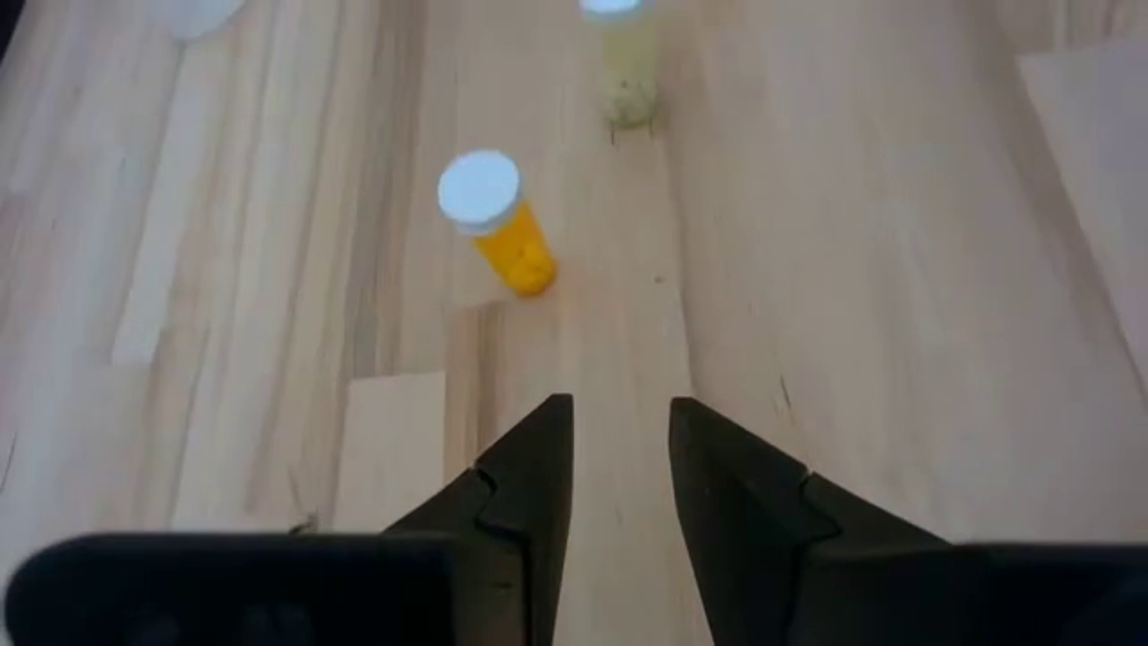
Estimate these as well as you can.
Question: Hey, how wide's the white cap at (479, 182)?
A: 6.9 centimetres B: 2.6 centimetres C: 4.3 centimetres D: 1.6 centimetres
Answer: B

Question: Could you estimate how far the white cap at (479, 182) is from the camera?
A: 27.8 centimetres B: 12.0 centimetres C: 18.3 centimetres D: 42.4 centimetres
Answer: C

